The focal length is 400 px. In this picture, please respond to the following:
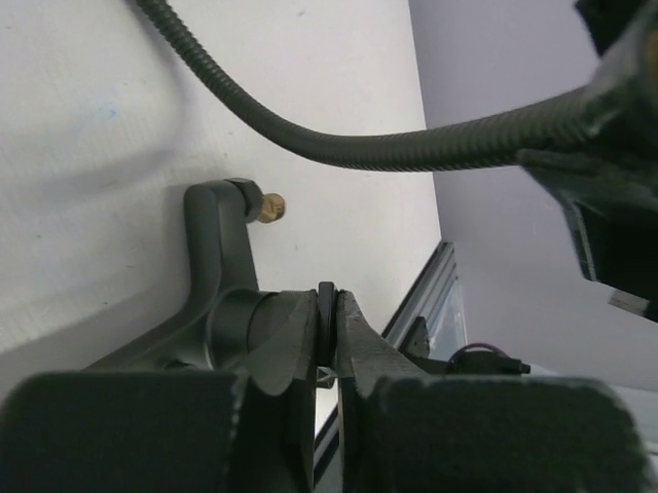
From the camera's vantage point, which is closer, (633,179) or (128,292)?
(633,179)

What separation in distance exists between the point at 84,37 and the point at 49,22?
0.58 inches

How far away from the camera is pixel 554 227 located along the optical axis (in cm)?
65.3

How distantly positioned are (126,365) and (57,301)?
0.140ft

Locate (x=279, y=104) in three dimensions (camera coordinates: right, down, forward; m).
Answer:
(-0.041, -0.117, 0.315)

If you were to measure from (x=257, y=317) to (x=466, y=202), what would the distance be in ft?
1.902

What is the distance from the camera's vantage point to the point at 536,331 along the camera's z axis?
0.755 m

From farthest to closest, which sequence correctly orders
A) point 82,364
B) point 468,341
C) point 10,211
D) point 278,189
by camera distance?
1. point 468,341
2. point 278,189
3. point 82,364
4. point 10,211

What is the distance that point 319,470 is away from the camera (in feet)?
1.213

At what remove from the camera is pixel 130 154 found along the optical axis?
211 mm

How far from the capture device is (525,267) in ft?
2.325

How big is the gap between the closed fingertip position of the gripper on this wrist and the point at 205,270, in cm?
10.5

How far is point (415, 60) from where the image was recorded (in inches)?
22.94

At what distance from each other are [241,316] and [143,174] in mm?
94

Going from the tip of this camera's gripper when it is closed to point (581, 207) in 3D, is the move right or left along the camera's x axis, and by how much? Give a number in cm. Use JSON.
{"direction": "right", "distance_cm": 6.2}

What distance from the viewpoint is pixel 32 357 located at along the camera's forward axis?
17.3 centimetres

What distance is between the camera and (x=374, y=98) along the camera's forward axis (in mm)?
462

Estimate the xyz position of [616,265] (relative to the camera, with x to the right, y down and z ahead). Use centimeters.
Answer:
(8.5, 0.4, 12.0)

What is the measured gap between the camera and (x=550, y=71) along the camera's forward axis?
55.8cm

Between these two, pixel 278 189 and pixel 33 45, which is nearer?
pixel 33 45

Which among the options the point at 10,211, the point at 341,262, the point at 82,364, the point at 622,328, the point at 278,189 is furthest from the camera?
the point at 622,328

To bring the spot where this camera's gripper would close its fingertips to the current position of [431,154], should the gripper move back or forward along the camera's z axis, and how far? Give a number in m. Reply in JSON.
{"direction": "back", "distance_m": 0.040}

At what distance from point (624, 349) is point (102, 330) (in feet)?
2.627

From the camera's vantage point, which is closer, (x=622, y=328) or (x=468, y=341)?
(x=622, y=328)

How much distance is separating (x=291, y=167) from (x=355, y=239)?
123 mm

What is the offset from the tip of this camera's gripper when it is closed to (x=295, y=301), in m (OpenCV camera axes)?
(-0.017, 0.008, 0.064)

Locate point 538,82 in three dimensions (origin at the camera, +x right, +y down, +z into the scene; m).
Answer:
(0.295, -0.244, 0.571)
